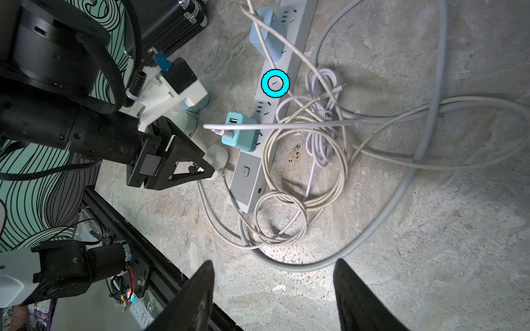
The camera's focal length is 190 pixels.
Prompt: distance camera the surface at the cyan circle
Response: 26.4 centimetres

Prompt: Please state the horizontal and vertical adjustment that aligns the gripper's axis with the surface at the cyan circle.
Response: Right by 0.6 centimetres, then up by 6.5 centimetres

